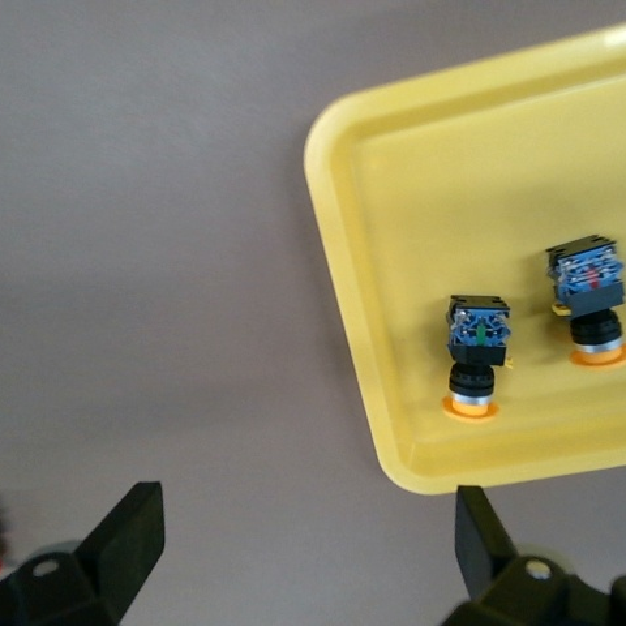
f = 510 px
How far must the jaws travel forward to reach the level of the yellow tray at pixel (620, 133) (cm)? A rough figure will do. Number only.

15

For alignment with the yellow tray, is a rightward move of the end effector required?

yes

In the wrist image, what vertical offset does the yellow tray have from the end effector's pointing axis (cm)? A rough figure will do. Number only. Count down as positive.

-15

